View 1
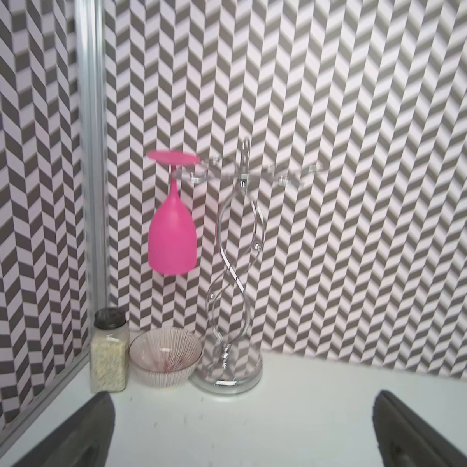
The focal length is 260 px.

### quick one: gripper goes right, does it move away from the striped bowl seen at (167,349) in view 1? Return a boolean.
true

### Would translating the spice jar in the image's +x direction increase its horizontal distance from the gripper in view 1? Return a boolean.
false

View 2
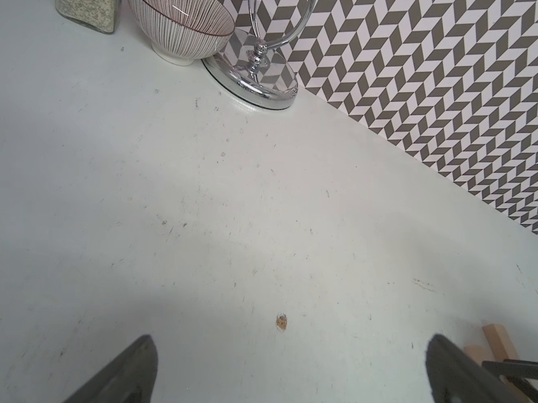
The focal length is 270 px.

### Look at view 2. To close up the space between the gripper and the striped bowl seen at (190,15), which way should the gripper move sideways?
left

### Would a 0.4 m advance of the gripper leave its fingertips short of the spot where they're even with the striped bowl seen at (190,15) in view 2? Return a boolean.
false

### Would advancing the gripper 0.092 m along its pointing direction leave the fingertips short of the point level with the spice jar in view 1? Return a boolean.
true

